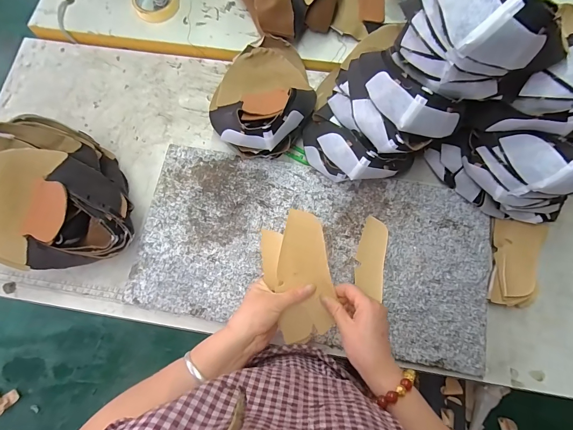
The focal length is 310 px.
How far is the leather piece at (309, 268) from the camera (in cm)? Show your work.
Edges: (294, 209), (305, 341)
True size ≈ 17.4 cm
Size in the image = √((305 − 294)² + (341 − 209)²) = 132 px
Depth = focal length × true size ÷ size in the image = 310 × 17.4 ÷ 132 = 40.9 cm
